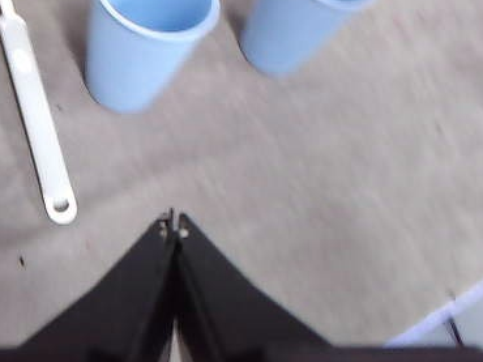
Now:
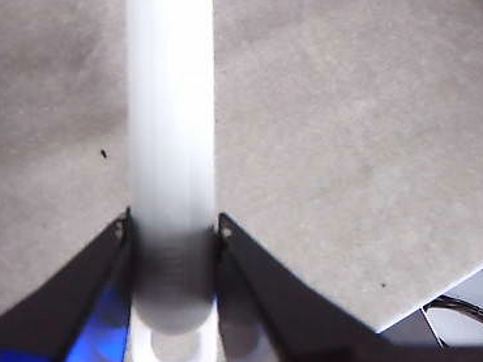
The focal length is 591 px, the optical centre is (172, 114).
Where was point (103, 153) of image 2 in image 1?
[21, 260]
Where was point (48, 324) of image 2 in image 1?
on the gripper
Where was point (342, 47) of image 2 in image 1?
[230, 182]
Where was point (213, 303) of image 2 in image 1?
moved
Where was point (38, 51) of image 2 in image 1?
out of view
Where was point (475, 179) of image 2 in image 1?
[343, 296]
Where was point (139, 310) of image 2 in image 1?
moved
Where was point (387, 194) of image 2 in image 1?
hidden
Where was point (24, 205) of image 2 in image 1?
out of view
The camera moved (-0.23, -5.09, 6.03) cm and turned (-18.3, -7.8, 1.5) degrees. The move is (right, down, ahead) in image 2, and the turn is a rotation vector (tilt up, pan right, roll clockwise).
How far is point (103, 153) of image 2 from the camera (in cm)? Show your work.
In image 1: (21, 260)
Lens distortion: small
With the camera's turn undone = (21, 260) rotated by (18.3, 7.8, -1.5) degrees = (109, 70)
Shift in y = 70 - 153 = -83 px
Pixels from centre = 70 - 114 = -44 px
Depth = (focal length × move down - pixels from centre × move ahead) / shift = (591 × (-5.09) - (-44) × 6.03) / (-83) = (-3008.19 - (-265.32)) / (-83) = -2742.87 / (-83) = 33.0 cm
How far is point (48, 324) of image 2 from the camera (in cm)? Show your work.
In image 1: it moves with the camera, so can't triangulate
Depth by eye ≈ 8.5 cm
